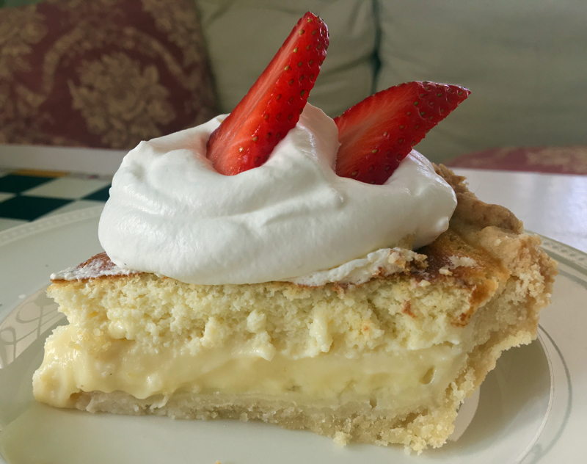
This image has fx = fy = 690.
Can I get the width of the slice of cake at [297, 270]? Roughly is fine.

9 cm

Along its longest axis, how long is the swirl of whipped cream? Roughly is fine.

8 cm

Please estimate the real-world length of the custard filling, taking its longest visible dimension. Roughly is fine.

10 cm

